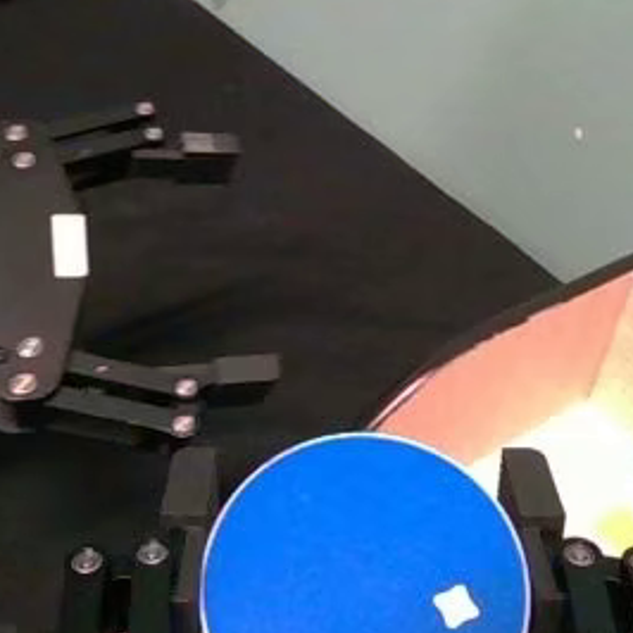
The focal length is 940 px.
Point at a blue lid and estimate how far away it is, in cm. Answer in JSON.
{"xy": [408, 598], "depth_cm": 12.9}
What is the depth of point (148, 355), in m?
0.416
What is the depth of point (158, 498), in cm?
35.4
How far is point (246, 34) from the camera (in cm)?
69.6
